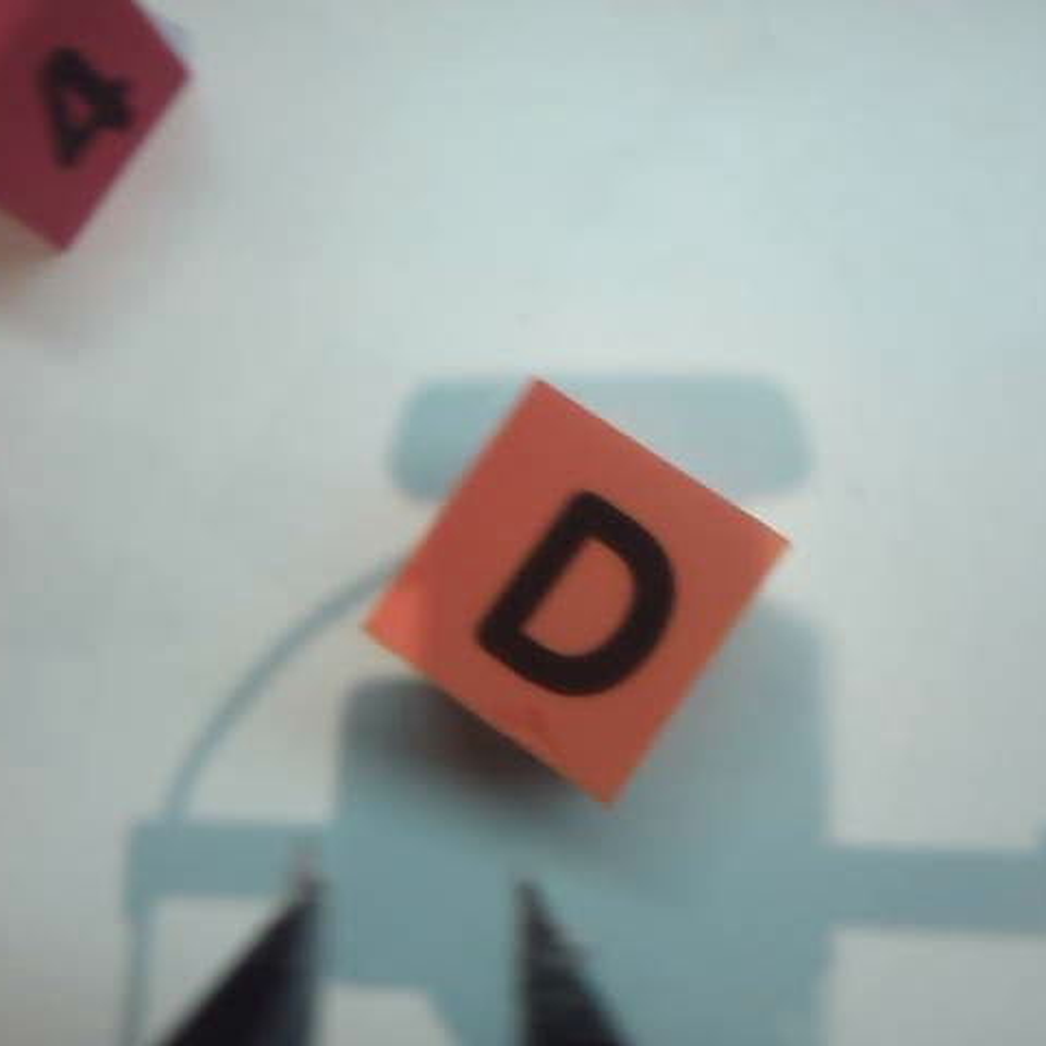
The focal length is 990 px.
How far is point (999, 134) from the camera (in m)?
0.211
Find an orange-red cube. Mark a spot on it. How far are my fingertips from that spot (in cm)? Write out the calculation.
Where the fingertips would meet: at (416, 905), depth: about 9.6 cm
Orange-red cube: at (578, 585), depth: about 16.1 cm
Ahead = object depth - fingertip depth = 16.1 - 9.6 = 6.5 cm
Right of the fingertips: about 2.0 cm
Down from the fingertips: about -2.7 cm
Straight-line distance = sqrt(ahead^2 + right^2 + down^2) = sqrt(6.5^2 + 2.0^2 + (-2.7)^2) = 7.3 cm
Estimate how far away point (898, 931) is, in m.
0.198
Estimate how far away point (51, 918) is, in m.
0.216
